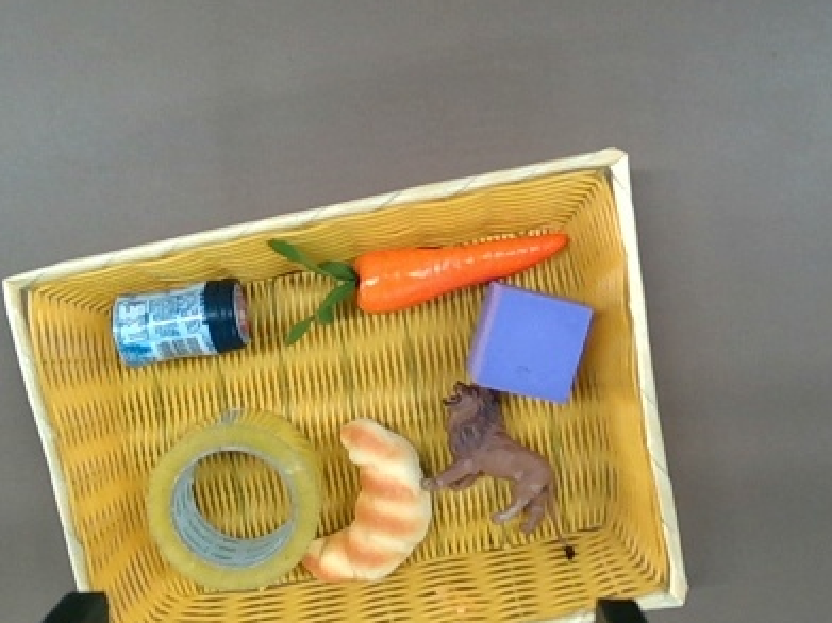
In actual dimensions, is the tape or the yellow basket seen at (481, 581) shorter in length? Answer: tape
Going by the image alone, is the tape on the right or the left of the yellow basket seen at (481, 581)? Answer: left
